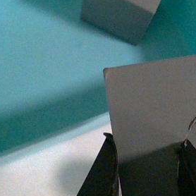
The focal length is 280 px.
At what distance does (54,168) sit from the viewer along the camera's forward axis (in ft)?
1.066

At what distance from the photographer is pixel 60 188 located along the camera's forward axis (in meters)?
0.321

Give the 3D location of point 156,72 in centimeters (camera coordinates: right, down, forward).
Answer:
(2.0, -0.9, 9.6)

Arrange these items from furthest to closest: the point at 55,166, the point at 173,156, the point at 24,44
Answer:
the point at 24,44, the point at 55,166, the point at 173,156

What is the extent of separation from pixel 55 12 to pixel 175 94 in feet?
1.070

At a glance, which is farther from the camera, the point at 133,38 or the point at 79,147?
the point at 133,38

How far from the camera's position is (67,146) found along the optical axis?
333 millimetres

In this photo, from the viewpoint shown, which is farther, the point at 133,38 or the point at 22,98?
the point at 133,38

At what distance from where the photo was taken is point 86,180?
7.7cm

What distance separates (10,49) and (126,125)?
298 millimetres

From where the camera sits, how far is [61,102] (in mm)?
344

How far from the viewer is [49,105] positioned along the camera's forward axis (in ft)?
1.118

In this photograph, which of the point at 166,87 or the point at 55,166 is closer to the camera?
the point at 166,87

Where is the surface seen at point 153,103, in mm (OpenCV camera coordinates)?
(19, 2, 94)

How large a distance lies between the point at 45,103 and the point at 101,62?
0.091 meters

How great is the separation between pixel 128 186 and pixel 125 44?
1.021 ft

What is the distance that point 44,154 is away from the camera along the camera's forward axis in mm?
327

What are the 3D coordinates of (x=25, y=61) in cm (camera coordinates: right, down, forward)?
(-9.1, -4.7, 35.5)

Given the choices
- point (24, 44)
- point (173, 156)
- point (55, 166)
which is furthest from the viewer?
point (24, 44)

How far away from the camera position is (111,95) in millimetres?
98

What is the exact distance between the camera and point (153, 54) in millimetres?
386

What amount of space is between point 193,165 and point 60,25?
331 millimetres

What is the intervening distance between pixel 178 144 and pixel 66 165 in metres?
0.251
